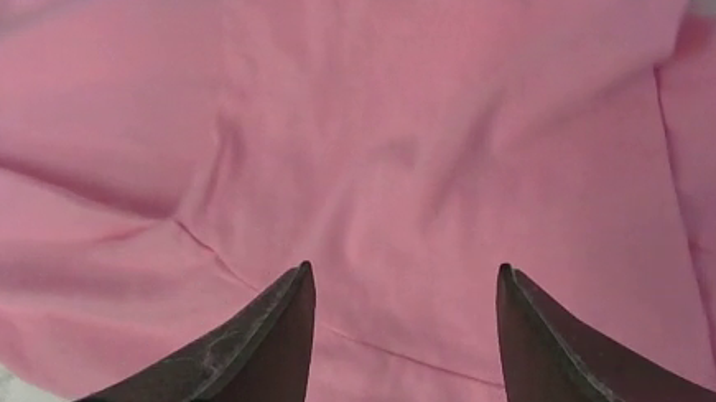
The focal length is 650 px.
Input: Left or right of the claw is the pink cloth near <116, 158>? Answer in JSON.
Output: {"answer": "left"}
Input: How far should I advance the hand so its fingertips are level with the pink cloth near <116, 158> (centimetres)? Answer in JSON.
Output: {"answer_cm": 14.0}
